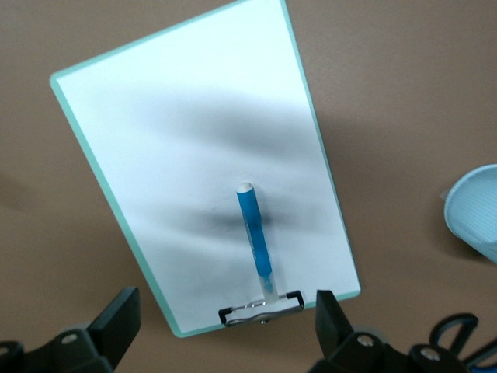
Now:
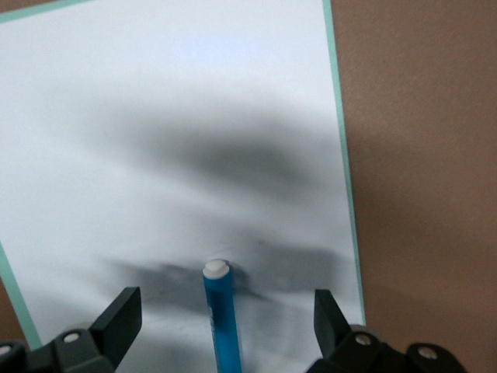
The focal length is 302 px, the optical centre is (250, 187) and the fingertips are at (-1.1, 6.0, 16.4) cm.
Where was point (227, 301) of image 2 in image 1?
[254, 206]
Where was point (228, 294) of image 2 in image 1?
[254, 202]
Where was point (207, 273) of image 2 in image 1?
[239, 190]
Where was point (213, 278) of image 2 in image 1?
[243, 192]
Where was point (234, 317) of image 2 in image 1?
[260, 217]
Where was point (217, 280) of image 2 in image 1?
[245, 193]
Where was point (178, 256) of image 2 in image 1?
[219, 184]
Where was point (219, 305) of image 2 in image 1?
[249, 209]
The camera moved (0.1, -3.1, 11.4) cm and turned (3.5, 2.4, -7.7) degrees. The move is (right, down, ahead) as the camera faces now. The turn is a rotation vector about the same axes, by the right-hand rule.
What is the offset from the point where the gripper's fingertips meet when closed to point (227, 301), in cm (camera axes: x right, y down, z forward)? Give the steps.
Match in image 1: (254, 206)
Lens distortion: small
Without the rotation = (254, 206) rotated by (-3.5, -2.4, 7.7) degrees = (238, 224)
Parallax in y = 224 - 301 = -77 px
Pixels from centre = 224 - 187 = 37 px
Depth = (focal length · move down - pixels from centre · move ahead) / parallax = (302 · (-3.1) - 37 · 11.4) / (-77) = (-936.2 - 421.8) / (-77) = -1358 / (-77) = 17.6 cm
Right of the camera = (x - centre x) · depth / focal length = (227 - 250) · 17.6 / 302 = -1.3 cm
Down from the camera = (y - centre y) · depth / focal length = (301 - 187) · 17.6 / 302 = 6.6 cm
Offset = (right, down, depth) - fingertips = (-1.3, 6.6, 17.6) - (-1.1, 6.0, 16.4) = (-0.2, 0.6, 1.2) cm
Between the fingers? maybe
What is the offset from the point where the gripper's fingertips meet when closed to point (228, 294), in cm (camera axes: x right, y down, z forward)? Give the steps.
Match in image 1: (254, 202)
Lens distortion: small
Without the rotation = (254, 202) rotated by (-3.5, -2.4, 7.7) degrees = (238, 220)
Parallax in y = 220 - 294 = -74 px
Pixels from centre = 220 - 187 = 33 px
Depth = (focal length · move down - pixels from centre · move ahead) / parallax = (302 · (-3.1) - 33 · 11.4) / (-74) = (-936.2 - 376.2) / (-74) = -1312.4 / (-74) = 17.7 cm
Right of the camera = (x - centre x) · depth / focal length = (228 - 250) · 17.7 / 302 = -1.3 cm
Down from the camera = (y - centre y) · depth / focal length = (294 - 187) · 17.7 / 302 = 6.3 cm
Offset = (right, down, depth) - fingertips = (-1.3, 6.3, 17.7) - (-1.1, 6.0, 16.4) = (-0.2, 0.3, 1.3) cm
Between the fingers? maybe
